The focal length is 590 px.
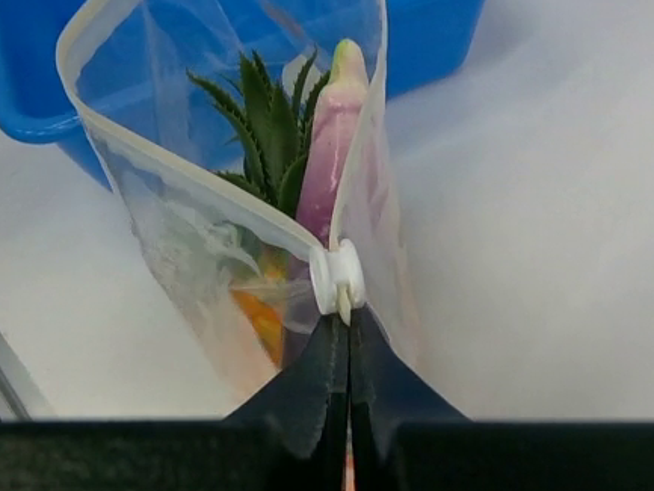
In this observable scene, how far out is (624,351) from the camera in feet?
1.274

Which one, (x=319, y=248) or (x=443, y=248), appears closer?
(x=319, y=248)

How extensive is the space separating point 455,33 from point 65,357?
0.384 meters

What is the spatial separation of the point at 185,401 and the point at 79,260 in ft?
0.491

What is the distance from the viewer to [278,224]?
150mm

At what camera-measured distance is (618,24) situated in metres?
0.542

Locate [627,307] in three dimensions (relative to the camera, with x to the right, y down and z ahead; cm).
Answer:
(21.1, 4.3, 40.3)

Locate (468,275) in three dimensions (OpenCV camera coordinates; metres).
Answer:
(0.104, 0.022, 0.428)

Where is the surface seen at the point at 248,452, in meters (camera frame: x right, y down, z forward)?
(-0.005, 0.013, 0.036)

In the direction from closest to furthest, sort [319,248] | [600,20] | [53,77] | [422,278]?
[319,248] < [422,278] < [53,77] < [600,20]

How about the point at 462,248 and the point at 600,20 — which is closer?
the point at 462,248

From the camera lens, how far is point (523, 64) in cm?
52.8

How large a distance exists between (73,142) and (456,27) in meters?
0.298

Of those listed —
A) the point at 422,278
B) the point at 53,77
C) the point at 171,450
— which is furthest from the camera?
the point at 53,77

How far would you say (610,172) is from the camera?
460 mm

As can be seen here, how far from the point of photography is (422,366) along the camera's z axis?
1.308 ft

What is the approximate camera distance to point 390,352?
0.110 metres

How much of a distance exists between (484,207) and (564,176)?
0.238 feet

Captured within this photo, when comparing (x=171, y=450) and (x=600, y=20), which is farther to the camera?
(x=600, y=20)

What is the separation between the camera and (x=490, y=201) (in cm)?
45.7

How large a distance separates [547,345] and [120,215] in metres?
0.343

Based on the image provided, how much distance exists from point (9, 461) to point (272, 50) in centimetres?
37.3

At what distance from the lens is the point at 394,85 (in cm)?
50.0
